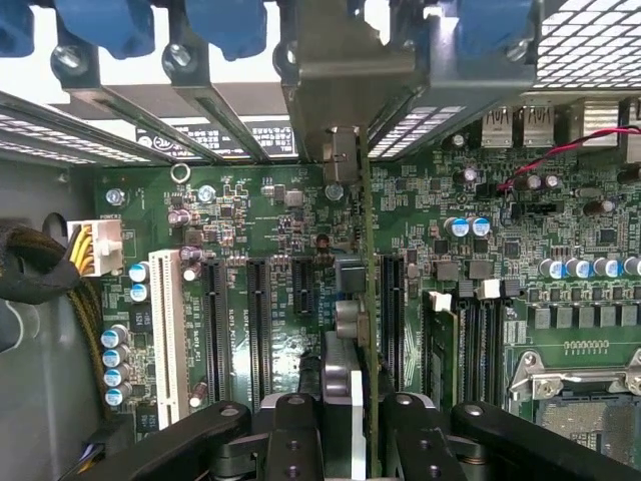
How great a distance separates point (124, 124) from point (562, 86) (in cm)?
14.6

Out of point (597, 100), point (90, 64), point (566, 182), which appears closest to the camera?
point (90, 64)

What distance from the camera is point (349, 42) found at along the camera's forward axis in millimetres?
70

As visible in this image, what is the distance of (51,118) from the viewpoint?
0.094 metres

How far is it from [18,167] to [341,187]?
0.412 feet

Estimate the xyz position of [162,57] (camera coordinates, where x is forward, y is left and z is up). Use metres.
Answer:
(0.071, 0.029, 0.034)

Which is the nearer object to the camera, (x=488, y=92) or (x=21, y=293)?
(x=488, y=92)

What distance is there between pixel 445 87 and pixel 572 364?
175 mm

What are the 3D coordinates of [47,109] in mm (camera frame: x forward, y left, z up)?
(87, 61, 30)

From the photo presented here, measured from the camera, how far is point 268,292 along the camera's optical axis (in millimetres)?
183

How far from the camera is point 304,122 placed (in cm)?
10.5

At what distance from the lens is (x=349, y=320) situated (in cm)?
14.0

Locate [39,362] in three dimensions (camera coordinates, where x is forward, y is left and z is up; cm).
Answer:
(15.2, 11.0, -4.6)

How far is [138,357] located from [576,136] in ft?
0.703

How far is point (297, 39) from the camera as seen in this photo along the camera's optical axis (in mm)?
70

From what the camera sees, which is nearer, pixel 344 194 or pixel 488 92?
pixel 488 92

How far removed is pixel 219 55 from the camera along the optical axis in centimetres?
7.1

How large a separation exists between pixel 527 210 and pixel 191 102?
0.515 feet

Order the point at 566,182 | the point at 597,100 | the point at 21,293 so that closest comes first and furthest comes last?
the point at 21,293
the point at 597,100
the point at 566,182

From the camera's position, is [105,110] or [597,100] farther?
[597,100]

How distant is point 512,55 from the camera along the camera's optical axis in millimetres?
71

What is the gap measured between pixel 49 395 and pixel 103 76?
143 millimetres

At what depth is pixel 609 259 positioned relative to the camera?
18.1 cm
